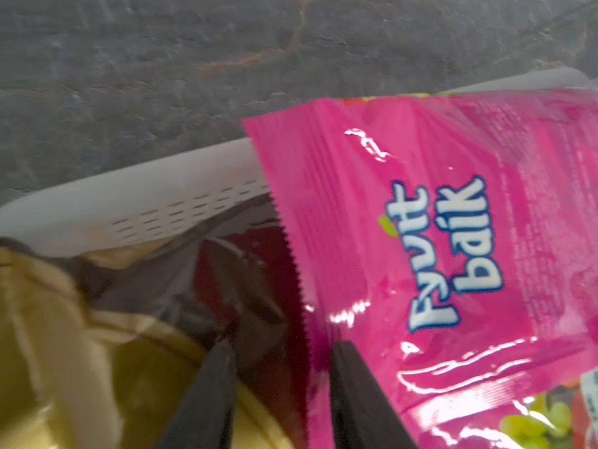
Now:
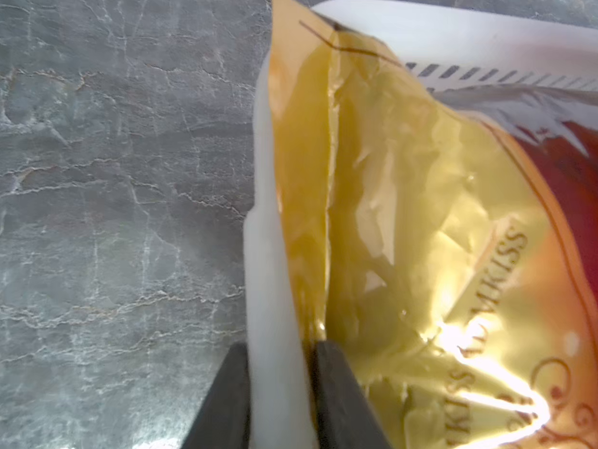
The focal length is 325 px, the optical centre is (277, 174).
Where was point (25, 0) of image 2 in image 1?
out of view
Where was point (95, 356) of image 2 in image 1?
out of view
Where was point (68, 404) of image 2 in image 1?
out of view
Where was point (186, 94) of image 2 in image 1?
out of view
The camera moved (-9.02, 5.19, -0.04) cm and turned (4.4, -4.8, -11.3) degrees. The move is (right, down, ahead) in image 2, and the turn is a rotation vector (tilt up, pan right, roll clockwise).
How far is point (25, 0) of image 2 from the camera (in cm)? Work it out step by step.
In image 1: out of view, so can't triangulate
Estimated depth ~ 17.0 cm
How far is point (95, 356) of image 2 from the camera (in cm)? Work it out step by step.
In image 1: out of view, so can't triangulate
Estimated depth ~ 16.3 cm
